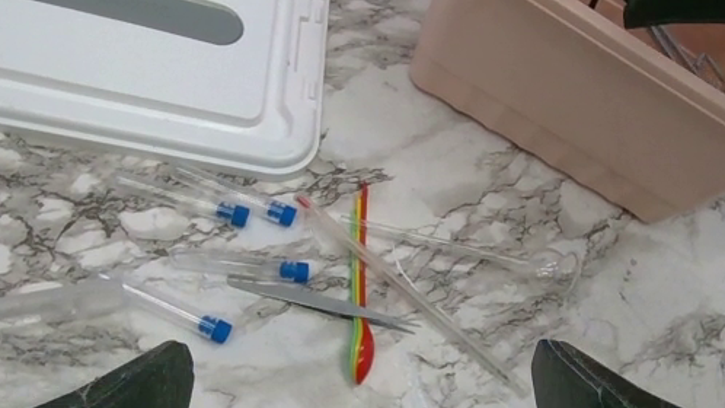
Looking at a transparency of this image from the side where it reads correctly, is the white lid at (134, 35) to the right or left? Answer: Left.
Which vertical edge of the picture, left or right, is nearest to the white lid? Answer: Left.
